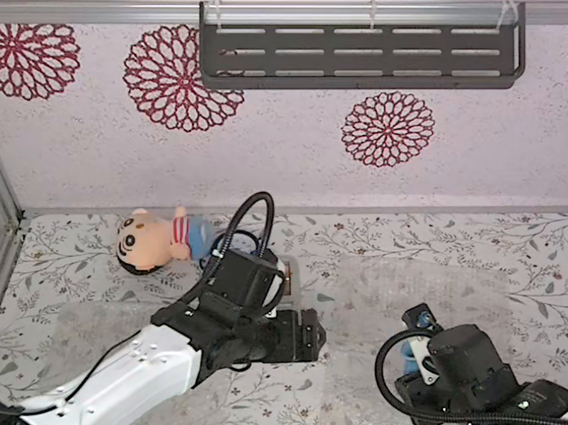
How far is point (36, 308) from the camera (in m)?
1.097
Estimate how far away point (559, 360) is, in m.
1.024
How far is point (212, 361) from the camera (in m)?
0.636
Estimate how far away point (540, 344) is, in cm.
104.7
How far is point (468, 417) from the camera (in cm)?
67.1
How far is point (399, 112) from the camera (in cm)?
112.4
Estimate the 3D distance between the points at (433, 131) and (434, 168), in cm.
8.8
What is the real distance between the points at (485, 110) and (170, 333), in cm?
77.0
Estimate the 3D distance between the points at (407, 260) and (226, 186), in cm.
38.6
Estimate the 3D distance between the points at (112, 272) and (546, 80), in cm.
83.4
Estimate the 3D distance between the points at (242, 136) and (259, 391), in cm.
47.1
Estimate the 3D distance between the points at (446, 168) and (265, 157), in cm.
35.6
